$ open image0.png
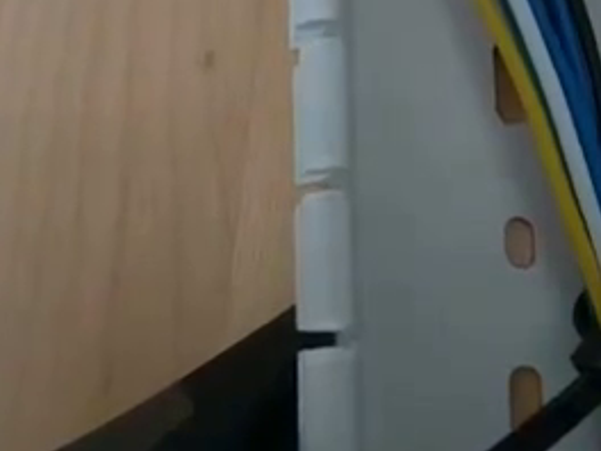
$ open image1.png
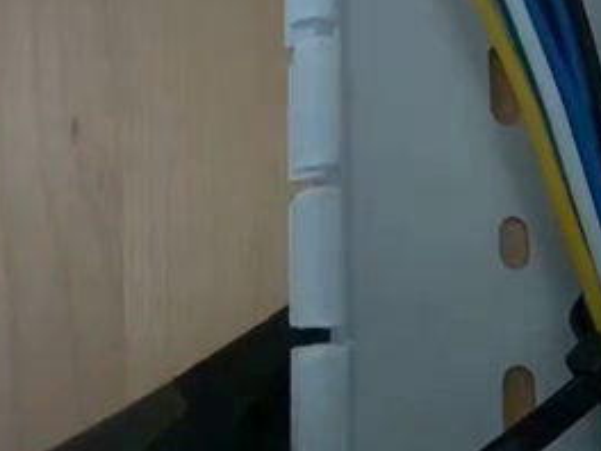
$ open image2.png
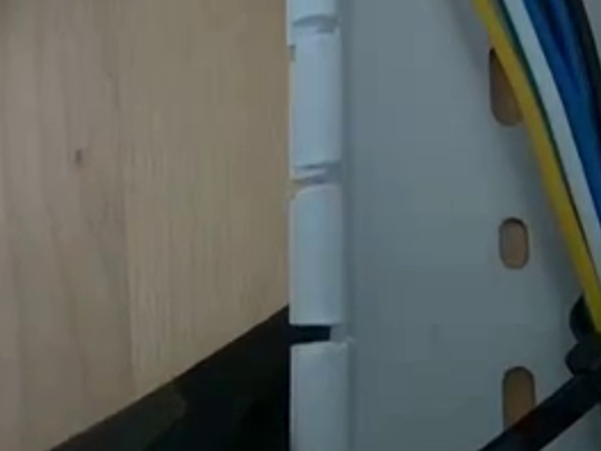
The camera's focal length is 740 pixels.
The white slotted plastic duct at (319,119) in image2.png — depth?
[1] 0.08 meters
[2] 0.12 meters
[1] 0.08 meters
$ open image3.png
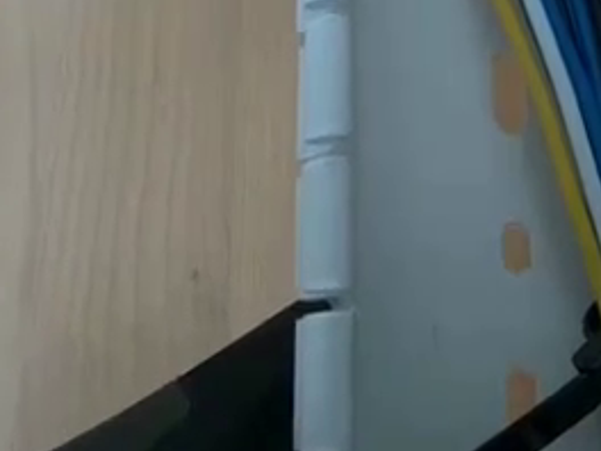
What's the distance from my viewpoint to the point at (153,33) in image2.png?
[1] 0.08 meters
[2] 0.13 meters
[2] 0.13 meters
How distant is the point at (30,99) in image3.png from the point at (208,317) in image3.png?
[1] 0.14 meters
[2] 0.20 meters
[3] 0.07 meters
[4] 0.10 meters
[3] 0.07 meters
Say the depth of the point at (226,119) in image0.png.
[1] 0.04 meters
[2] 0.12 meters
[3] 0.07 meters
[2] 0.12 meters
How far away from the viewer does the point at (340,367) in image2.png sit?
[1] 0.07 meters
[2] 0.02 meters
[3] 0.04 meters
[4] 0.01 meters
[1] 0.07 meters
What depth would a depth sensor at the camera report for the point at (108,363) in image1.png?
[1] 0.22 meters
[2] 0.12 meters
[2] 0.12 meters
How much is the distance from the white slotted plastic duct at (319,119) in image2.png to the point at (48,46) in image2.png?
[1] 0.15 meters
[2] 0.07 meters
[2] 0.07 meters
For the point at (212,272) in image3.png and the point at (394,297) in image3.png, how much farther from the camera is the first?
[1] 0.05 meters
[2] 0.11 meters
[1] 0.05 meters
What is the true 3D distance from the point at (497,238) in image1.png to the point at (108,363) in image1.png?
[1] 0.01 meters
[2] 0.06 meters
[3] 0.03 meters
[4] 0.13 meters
[2] 0.06 meters
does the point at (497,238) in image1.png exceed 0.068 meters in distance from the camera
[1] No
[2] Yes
[2] Yes
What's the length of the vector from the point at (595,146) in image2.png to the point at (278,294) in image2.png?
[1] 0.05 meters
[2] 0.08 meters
[1] 0.05 meters
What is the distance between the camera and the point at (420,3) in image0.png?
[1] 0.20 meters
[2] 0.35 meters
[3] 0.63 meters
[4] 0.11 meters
[4] 0.11 meters
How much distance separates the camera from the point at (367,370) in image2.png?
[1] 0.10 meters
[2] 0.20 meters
[1] 0.10 meters
